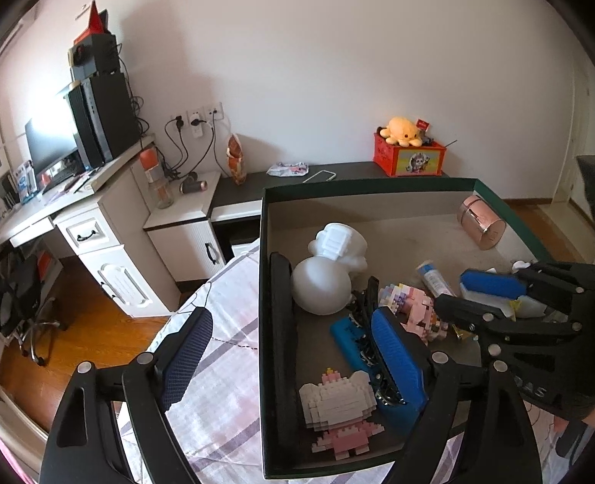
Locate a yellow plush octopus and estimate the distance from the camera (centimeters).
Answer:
(403, 131), 88.6 centimeters

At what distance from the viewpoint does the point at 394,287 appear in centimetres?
16.4

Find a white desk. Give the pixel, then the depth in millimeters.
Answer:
(89, 224), 572 millimeters

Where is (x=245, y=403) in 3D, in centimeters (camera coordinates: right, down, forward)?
(-3.4, 10.9, 12.9)

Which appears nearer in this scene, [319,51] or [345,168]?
[319,51]

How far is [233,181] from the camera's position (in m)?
1.07

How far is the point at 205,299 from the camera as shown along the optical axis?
0.20 metres

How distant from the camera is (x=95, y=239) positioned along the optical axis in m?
0.62

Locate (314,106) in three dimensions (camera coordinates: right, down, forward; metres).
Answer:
(0.084, -0.622, 0.958)

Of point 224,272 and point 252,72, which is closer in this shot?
point 224,272

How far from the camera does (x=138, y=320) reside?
3.102ft

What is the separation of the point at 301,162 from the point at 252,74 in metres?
0.50

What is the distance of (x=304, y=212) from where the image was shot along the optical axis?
0.805 feet

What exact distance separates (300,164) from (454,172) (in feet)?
3.40

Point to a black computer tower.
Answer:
[104,116]

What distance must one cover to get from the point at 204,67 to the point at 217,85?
11.1 centimetres

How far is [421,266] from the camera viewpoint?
20.3 cm

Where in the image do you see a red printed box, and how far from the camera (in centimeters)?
(408, 157), 95.0 centimeters

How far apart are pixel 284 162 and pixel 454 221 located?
0.98 meters

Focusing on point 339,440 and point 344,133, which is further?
point 344,133

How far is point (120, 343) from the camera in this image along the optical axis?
2.762ft
